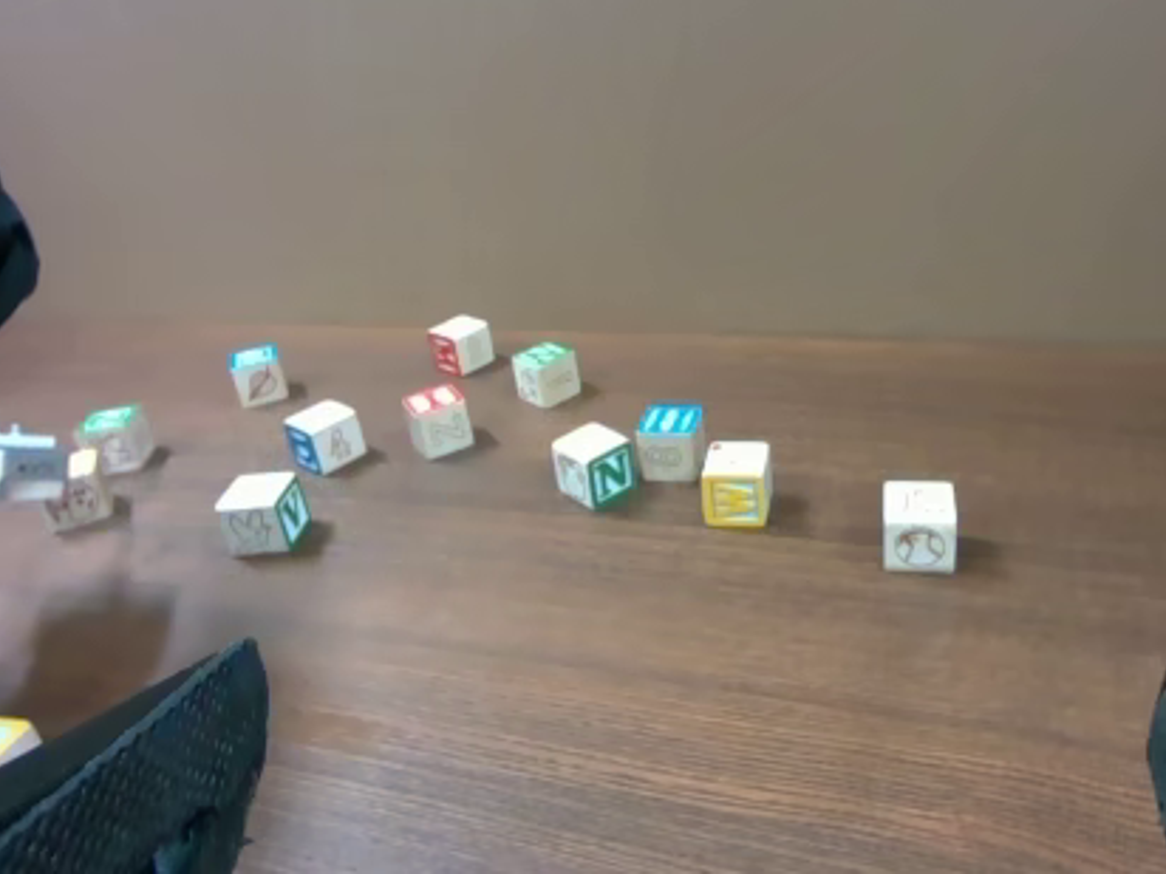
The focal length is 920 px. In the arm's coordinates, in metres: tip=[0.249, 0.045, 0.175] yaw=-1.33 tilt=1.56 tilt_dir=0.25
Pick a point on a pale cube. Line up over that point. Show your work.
Pale cube: at (918, 502)
Spot straight below the gripper: below the picture
Error right in the picture ≈ 0.075 m
Error up in the picture ≈ 0.265 m
Picture right, in the arm's axes = (cos(yaw), sin(yaw)) = (cos(-1.33), sin(-1.33)) = (0.238, -0.971)
Picture up, in the arm's axes = (-sin(yaw), cos(yaw)) = (0.971, 0.238)
Move = error right × picture right + error up × picture up = 0.075 × (0.238, -0.971) + 0.265 × (0.971, 0.238) = (0.275, -0.010) m
Target = tip + move = (0.249, 0.045) + (0.275, -0.010) = (0.524, 0.035) m
Length of the move = √(0.275² + (-0.010)²) = 0.275 m
Lined up before moving (within 0.02 m)? 0.275 ≥ 0.02, so no
